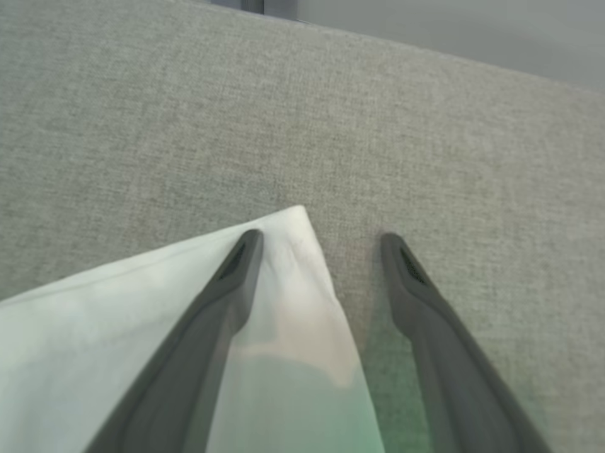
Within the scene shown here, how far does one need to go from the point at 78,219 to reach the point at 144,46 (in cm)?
7.5

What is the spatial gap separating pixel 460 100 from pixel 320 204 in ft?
0.274

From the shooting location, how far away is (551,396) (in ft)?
0.331

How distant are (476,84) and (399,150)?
2.24 inches

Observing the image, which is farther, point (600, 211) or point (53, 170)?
point (600, 211)

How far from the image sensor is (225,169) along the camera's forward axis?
0.109 meters

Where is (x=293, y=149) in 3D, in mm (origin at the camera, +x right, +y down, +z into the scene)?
(-3, -29, 116)

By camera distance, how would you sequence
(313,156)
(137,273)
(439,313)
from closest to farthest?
(439,313), (137,273), (313,156)

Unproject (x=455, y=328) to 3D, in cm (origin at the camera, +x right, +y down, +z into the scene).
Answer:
(3.5, 2.4, 6.9)

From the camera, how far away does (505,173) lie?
4.84 inches

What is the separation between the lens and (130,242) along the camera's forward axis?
0.098 metres

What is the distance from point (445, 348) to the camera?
6.5cm

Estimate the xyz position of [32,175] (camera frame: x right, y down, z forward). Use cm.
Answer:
(-8.6, -1.6, 10.1)

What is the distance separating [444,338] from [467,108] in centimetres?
10.9

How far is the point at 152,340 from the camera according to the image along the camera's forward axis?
91 millimetres

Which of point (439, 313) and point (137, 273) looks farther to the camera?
point (137, 273)

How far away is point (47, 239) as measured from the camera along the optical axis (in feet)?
0.314

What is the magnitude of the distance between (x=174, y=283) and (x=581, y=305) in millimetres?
146

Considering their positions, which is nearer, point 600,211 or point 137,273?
point 137,273

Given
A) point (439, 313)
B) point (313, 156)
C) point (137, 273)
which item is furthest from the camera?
point (313, 156)

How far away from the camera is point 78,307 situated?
9.1 cm

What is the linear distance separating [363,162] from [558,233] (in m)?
0.085

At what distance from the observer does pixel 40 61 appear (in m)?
0.117
